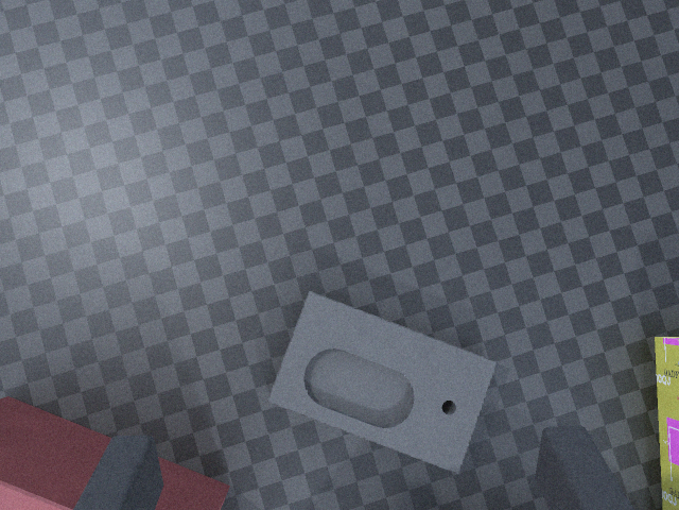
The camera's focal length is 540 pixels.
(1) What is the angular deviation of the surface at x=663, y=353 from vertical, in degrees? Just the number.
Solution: 0
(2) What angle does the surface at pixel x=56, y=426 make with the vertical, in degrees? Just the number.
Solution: 0
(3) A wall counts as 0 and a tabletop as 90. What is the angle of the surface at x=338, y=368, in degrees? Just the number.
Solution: 90
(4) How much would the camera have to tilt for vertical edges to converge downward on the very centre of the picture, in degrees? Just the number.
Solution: 5
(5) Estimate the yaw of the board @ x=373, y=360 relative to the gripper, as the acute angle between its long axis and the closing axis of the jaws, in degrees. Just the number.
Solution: 22
